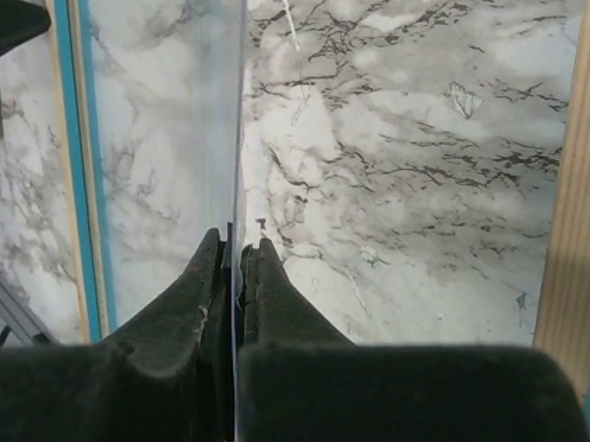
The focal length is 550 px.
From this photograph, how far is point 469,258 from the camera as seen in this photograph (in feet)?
0.57

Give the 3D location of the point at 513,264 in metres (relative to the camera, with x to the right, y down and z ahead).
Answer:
(0.064, 0.013, 0.165)

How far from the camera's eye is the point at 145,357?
7.1 cm

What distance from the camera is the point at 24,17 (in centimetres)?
32.1

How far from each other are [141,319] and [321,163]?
13.4 cm

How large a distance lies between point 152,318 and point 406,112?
0.390 ft

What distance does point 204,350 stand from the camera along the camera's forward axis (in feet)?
0.25

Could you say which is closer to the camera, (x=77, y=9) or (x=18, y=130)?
(x=77, y=9)

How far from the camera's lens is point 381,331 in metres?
0.21

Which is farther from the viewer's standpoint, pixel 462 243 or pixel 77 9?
pixel 77 9

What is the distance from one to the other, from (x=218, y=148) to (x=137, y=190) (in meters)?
0.10

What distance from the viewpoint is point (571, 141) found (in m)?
0.13

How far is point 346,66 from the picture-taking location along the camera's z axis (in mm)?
192

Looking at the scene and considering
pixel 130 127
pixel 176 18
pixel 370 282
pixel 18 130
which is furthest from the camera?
pixel 18 130

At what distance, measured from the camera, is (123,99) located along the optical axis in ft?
1.06

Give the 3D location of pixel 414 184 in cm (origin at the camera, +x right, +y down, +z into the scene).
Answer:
(4.0, -1.2, 18.3)

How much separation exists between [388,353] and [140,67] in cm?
29.5

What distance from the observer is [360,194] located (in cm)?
20.2

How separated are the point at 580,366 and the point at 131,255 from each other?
0.29 metres

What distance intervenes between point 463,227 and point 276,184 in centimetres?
8.8

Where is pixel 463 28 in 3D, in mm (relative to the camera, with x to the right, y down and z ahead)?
(49, -56, 157)

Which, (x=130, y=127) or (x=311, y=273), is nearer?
(x=311, y=273)

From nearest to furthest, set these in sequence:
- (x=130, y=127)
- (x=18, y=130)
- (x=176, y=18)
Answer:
(x=176, y=18) < (x=130, y=127) < (x=18, y=130)
